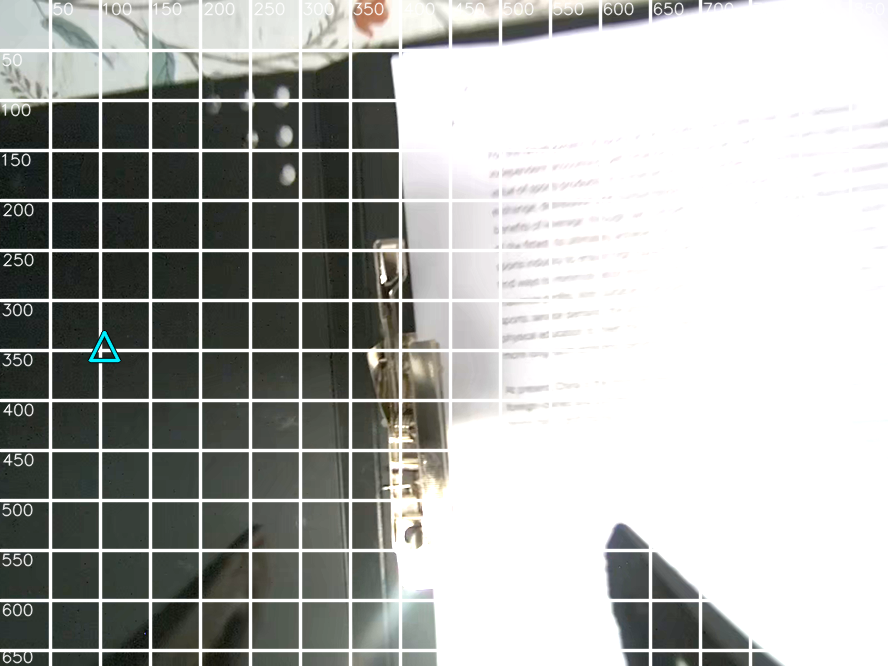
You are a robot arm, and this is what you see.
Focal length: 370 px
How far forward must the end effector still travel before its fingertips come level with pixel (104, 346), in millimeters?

94

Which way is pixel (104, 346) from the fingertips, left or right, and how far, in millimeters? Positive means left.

153

